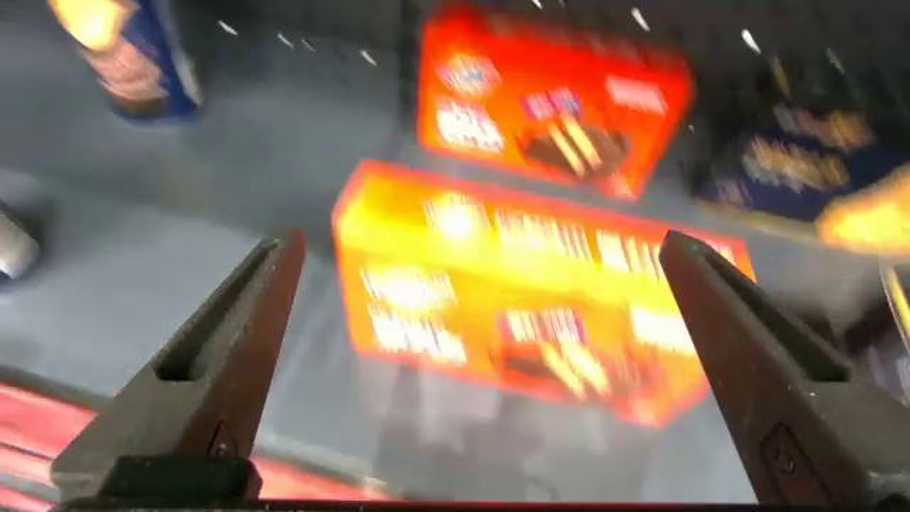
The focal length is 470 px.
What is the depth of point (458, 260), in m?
0.197
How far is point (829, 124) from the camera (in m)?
0.321
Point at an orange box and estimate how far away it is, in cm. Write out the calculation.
Pixel: (558, 101)
Opposite edges: (421, 69), (674, 131)
Apparent size = sqrt((674 - 421)**2 + (131 - 69)**2) = 260 px
Real size ~ 18.4 cm
Distance from the camera = focal length * real size / apparent size = 470 * 18.4 / 260 = 33.3 cm
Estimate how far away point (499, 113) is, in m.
0.340
